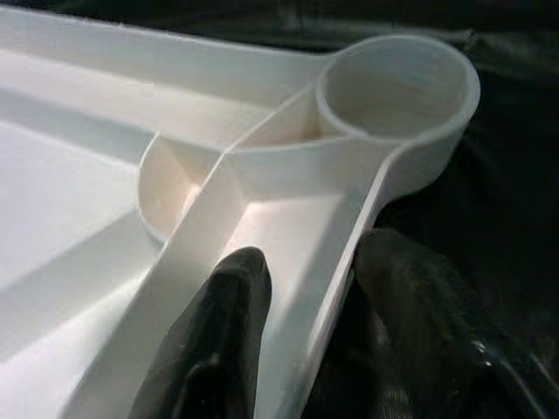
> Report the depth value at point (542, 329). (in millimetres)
108
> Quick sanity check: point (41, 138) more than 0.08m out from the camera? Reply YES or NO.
YES
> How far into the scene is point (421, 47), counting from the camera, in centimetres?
13.5
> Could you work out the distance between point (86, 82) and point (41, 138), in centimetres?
4.3
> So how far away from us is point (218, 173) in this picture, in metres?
0.141
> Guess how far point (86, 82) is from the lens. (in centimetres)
20.7
